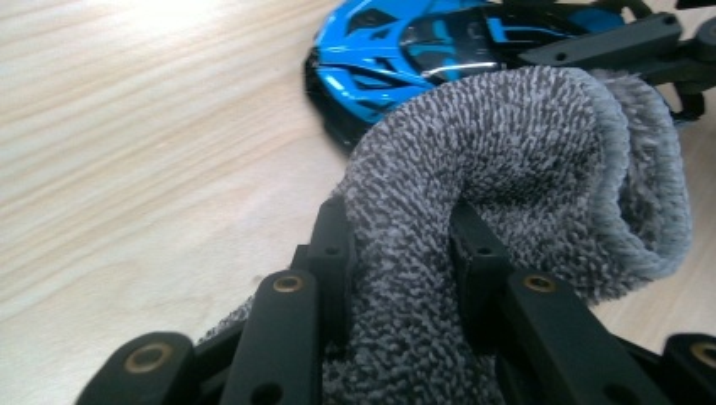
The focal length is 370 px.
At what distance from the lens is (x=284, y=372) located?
1.77 inches

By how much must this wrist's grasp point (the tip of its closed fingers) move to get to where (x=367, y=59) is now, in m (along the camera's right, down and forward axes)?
(-0.007, -0.057, 0.013)

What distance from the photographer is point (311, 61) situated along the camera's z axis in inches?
5.04

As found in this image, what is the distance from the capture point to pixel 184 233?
111 mm

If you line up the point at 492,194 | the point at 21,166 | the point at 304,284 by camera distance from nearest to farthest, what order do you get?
the point at 304,284
the point at 492,194
the point at 21,166

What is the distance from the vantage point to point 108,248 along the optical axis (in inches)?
4.11

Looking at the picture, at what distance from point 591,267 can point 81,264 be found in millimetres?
127

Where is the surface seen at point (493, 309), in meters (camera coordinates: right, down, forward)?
(0.024, 0.019, 0.065)

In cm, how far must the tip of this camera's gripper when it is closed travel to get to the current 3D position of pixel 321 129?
4.8

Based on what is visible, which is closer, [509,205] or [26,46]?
[509,205]

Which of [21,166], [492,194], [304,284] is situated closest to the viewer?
[304,284]

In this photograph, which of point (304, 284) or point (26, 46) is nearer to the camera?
point (304, 284)

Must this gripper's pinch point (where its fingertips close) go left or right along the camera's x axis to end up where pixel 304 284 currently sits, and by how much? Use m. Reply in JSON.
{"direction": "left", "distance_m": 0.019}

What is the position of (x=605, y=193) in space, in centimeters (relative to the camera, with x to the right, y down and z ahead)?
(5.0, -0.2, 7.3)

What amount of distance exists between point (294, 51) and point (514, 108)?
0.326 feet

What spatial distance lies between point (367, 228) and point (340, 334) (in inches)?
0.81

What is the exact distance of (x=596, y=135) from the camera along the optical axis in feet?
0.25

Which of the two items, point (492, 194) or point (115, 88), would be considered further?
point (115, 88)

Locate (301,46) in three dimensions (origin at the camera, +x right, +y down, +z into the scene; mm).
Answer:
(-23, -64, 149)

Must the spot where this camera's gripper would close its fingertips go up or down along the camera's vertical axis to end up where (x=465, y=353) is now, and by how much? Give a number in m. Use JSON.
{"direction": "down", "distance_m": 0.020}

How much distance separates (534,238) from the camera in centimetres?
8.1

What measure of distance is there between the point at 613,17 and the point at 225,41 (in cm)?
16.2

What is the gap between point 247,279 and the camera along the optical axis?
0.11 meters

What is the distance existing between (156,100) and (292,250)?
0.232ft

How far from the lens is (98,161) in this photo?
11.3 centimetres

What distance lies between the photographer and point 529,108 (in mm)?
79

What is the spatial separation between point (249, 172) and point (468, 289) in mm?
85
